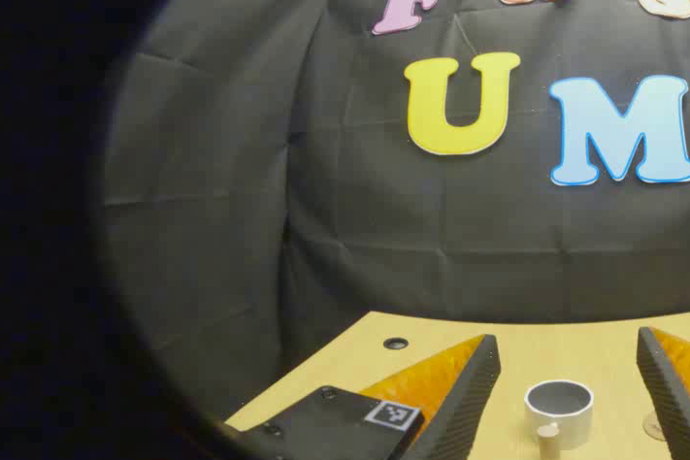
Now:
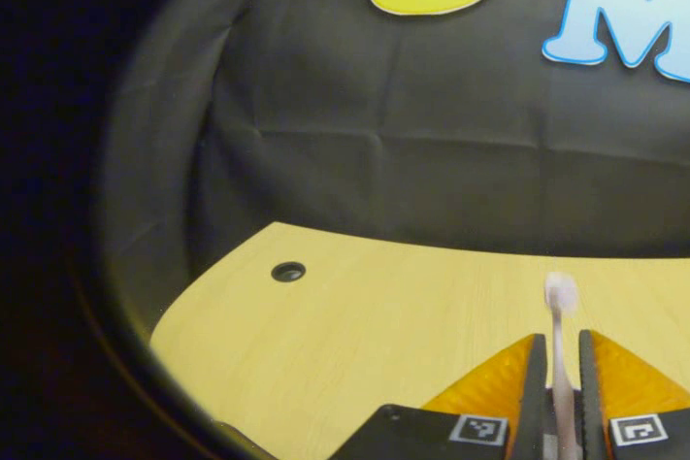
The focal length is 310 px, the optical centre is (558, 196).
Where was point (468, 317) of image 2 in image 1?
[520, 366]
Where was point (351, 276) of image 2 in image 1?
[441, 346]
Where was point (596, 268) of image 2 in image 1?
[609, 330]
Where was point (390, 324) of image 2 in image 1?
hidden
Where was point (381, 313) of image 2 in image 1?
hidden
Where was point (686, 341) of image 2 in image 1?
hidden
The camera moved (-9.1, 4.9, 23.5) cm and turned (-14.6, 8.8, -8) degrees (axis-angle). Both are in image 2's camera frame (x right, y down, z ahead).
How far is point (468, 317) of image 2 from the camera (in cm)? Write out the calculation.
Match in image 1: (520, 366)
Lens distortion: too large to triangulate
Depth by eye ≈ 33.6 cm
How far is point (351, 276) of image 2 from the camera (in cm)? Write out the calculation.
Match in image 1: (441, 346)
Lens distortion: too large to triangulate
Depth by eye ≈ 36.3 cm
